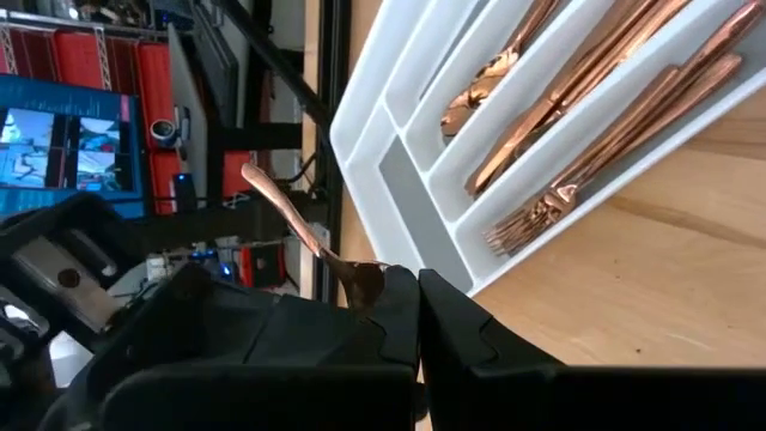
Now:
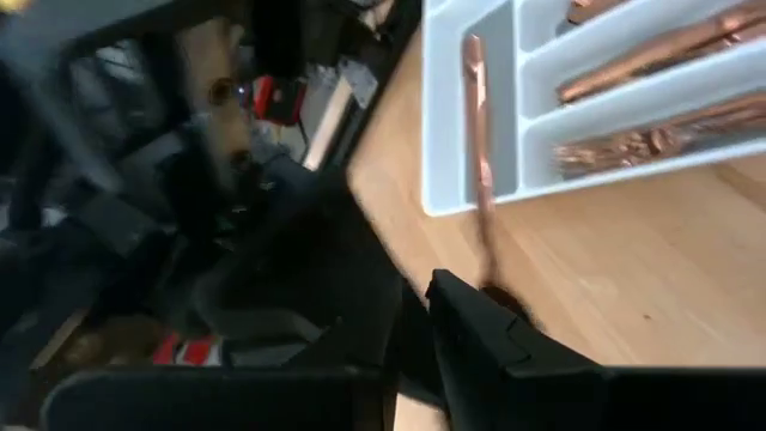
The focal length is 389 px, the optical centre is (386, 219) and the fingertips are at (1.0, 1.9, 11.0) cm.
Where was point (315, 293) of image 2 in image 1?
out of view
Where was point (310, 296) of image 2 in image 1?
out of view
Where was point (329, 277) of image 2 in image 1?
out of view
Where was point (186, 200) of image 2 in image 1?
out of view
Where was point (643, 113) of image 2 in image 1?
[535, 181]
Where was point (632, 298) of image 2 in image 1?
[619, 337]
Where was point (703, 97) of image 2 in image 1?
[568, 154]
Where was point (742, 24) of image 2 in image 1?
[562, 93]
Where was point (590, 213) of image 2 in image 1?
[545, 276]
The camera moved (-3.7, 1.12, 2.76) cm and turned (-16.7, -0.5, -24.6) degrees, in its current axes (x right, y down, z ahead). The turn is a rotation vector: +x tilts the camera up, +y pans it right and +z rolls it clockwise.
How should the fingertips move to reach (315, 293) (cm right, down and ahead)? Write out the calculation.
In image 1: out of view, so can't triangulate
Depth by eye ≈ 11.5 cm
Right of the camera = (x - centre x) × depth / focal length = (315 - 386) × 11.5 / 389 = -2.1 cm
Down from the camera = (y - centre y) × depth / focal length = (293 - 219) × 11.5 / 389 = 2.2 cm
Offset = (right, down, depth) - fingertips = (-2.1, 2.2, 11.5) - (1.0, 1.9, 11.0) = (-3.1, 0.3, 0.5) cm
Would closing now pinch that exact spot? maybe
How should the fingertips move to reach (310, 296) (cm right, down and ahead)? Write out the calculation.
In image 1: out of view, so can't triangulate
Depth by eye ≈ 11.4 cm
Right of the camera = (x - centre x) × depth / focal length = (310 - 386) × 11.4 / 389 = -2.2 cm
Down from the camera = (y - centre y) × depth / focal length = (296 - 219) × 11.4 / 389 = 2.3 cm
Offset = (right, down, depth) - fingertips = (-2.2, 2.3, 11.4) - (1.0, 1.9, 11.0) = (-3.2, 0.4, 0.4) cm
Would closing now pinch that exact spot? maybe
